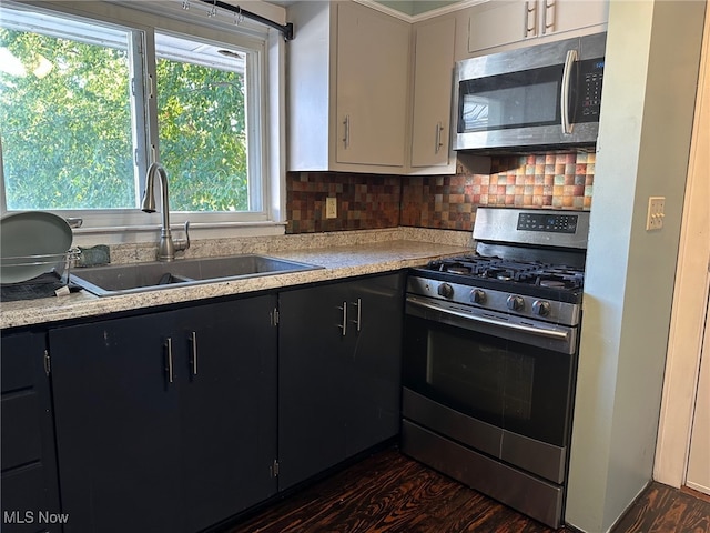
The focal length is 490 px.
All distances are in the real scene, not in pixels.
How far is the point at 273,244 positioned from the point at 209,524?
124 centimetres

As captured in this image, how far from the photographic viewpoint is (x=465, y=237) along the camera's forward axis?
8.69ft

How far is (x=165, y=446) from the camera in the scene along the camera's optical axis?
1.49 metres

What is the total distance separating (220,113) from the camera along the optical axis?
89.4 inches

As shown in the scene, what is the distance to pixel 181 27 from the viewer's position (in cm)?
208

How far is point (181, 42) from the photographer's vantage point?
2.11 m

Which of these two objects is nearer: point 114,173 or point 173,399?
point 173,399

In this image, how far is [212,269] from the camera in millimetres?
2117

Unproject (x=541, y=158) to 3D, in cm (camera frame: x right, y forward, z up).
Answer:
(89, 233, 52)

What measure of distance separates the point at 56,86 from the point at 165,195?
0.54 meters

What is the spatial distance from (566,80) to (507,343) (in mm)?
1037

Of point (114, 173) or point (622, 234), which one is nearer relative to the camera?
point (622, 234)

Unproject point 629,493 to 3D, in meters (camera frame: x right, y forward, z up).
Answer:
(1.09, 1.93, -0.90)

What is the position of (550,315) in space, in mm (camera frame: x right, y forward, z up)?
(690, 1719, -174)

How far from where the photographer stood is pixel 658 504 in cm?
197

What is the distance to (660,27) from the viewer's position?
155cm

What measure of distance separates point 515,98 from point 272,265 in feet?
4.18

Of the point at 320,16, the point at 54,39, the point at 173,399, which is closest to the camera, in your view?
the point at 173,399

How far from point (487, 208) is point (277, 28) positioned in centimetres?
132

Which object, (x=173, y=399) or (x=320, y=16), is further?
(x=320, y=16)

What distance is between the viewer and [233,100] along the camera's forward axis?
7.59ft

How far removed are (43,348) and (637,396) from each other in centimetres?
197

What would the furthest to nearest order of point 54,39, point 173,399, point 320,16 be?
point 320,16, point 54,39, point 173,399
